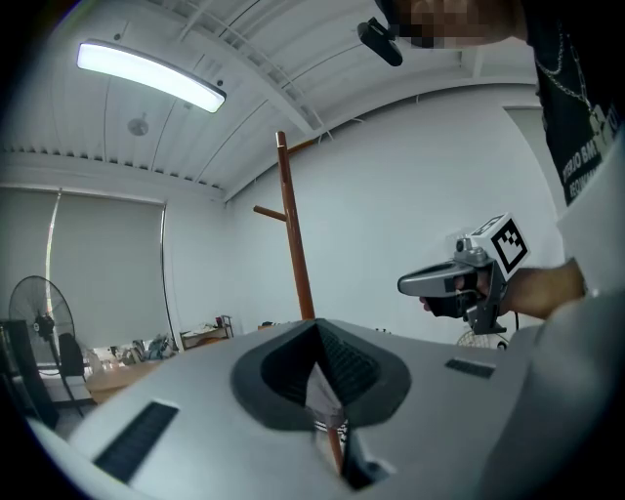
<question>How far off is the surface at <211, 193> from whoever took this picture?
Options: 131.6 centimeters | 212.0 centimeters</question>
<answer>212.0 centimeters</answer>
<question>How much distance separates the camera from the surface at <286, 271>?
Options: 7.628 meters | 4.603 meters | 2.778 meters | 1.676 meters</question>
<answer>1.676 meters</answer>
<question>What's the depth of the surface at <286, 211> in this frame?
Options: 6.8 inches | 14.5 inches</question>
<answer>14.5 inches</answer>
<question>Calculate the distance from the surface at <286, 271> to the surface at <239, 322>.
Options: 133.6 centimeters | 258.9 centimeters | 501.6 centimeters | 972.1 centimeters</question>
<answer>133.6 centimeters</answer>
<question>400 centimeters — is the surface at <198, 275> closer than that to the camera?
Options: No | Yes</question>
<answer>Yes</answer>
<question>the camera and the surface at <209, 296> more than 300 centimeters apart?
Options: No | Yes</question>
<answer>No</answer>
